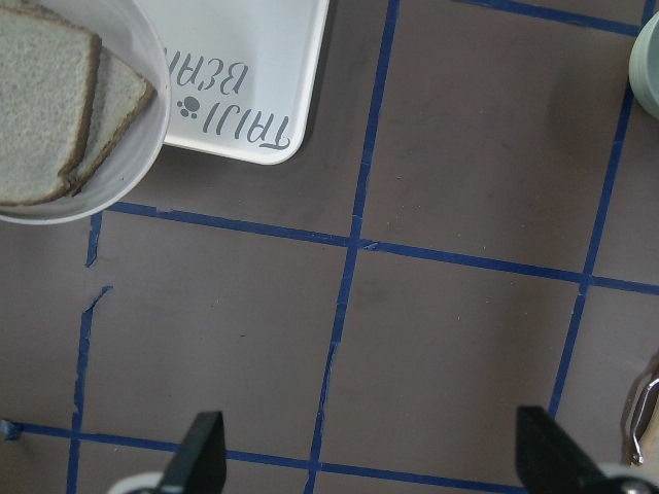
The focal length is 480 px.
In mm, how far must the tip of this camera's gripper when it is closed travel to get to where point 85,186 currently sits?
283

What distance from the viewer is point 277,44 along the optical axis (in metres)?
0.43

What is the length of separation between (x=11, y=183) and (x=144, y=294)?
0.17 m

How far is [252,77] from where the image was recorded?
0.44 meters

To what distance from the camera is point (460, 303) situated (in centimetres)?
47.8

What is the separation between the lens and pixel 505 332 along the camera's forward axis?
0.48m

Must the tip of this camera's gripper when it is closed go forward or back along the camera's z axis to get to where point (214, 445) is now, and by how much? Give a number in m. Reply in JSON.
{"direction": "back", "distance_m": 0.026}

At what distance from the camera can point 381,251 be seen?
0.47 metres

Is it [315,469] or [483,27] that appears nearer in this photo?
[483,27]

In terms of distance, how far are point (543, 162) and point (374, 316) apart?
0.22m

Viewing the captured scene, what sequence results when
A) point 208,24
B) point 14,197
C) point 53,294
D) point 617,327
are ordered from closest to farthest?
point 14,197 → point 208,24 → point 53,294 → point 617,327

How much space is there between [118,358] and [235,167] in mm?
222

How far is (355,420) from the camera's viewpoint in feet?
1.62

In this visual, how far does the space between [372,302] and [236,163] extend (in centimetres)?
18.9

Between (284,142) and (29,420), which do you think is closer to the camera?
(284,142)

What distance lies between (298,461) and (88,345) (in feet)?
0.80

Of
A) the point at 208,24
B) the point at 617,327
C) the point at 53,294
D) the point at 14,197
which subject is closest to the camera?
the point at 14,197

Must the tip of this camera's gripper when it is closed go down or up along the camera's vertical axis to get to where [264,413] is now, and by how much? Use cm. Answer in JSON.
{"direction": "down", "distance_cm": 11.4}

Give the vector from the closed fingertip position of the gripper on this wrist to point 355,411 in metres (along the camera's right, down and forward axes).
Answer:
(0.010, 0.113, 0.332)

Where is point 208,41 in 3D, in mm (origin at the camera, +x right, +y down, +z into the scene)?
(-115, -183, 430)

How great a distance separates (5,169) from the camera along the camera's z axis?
12.65 inches

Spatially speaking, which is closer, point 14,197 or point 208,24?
point 14,197

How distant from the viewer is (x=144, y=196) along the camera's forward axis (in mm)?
448

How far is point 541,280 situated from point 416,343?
14.0cm

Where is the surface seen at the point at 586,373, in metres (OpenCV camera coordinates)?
(0.261, 0.135, 0.494)

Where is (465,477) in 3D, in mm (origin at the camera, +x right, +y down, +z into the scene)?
(139, 250, 508)

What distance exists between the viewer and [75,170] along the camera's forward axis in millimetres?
333
